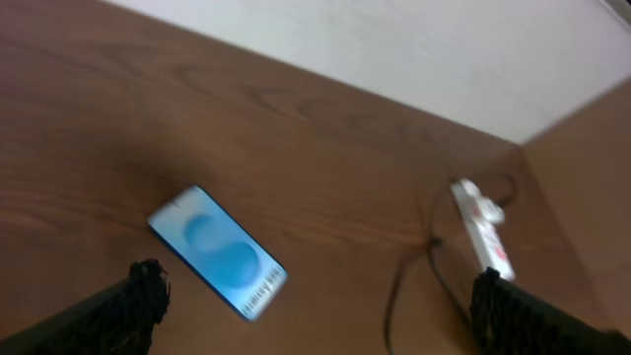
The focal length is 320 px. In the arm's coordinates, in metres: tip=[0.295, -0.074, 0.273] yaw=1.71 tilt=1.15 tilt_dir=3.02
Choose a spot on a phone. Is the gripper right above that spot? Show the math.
Phone: at (191, 223)
Spot straight below the gripper: below the picture
Error right in the picture ≈ -0.009 m
Error up in the picture ≈ 0.141 m
Picture right, in the arm's axes = (cos(yaw), sin(yaw)) = (cos(1.71), sin(1.71)) = (-0.139, 0.990)
Picture up, in the arm's axes = (-sin(yaw), cos(yaw)) = (-0.990, -0.139)
Move = error right × picture right + error up × picture up = -0.009 × (-0.139, 0.990) + 0.141 × (-0.990, -0.139) = (-0.138, -0.029) m
Goal = tip + move = (0.295, -0.074) + (-0.138, -0.029) = (0.157, -0.103) m
Length of the move = √((-0.138)² + (-0.029)²) = 0.141 m
Lined up (within 0.02 m)? 0.141 ≥ 0.02, so no
